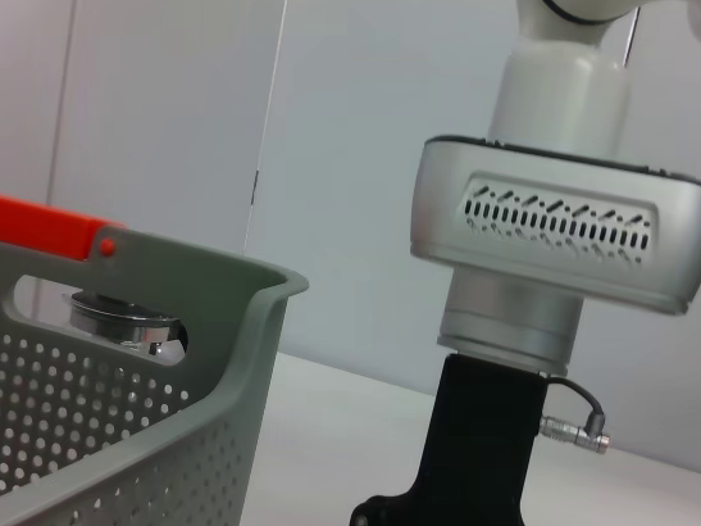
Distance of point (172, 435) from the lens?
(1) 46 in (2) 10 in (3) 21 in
2
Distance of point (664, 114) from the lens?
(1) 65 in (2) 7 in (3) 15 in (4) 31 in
4
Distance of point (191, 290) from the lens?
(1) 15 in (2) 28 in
1
